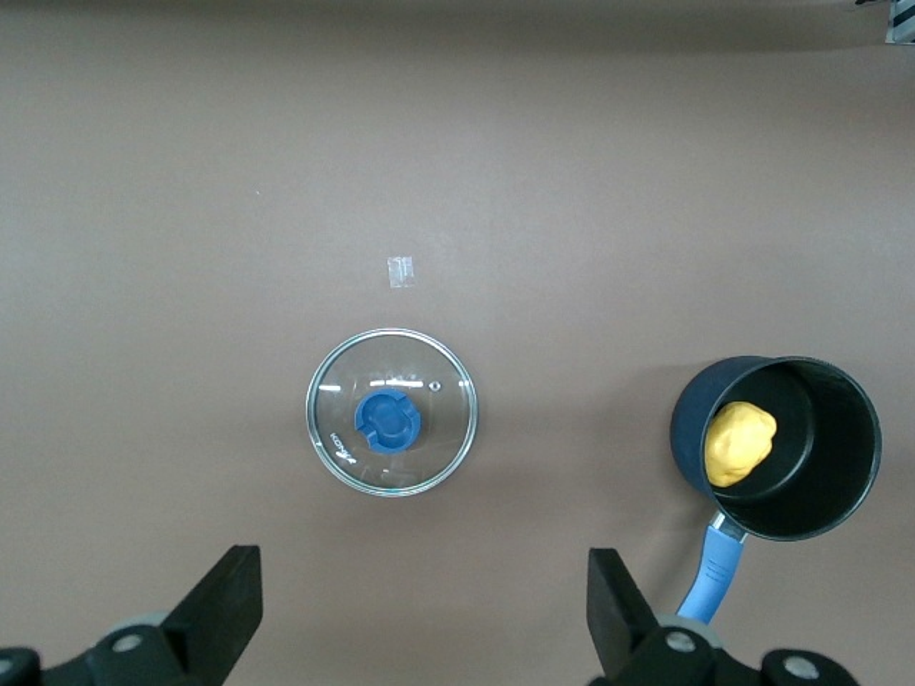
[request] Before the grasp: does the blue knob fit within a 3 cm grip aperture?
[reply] No.
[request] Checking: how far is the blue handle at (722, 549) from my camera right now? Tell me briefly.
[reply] The depth is 50.1 cm.
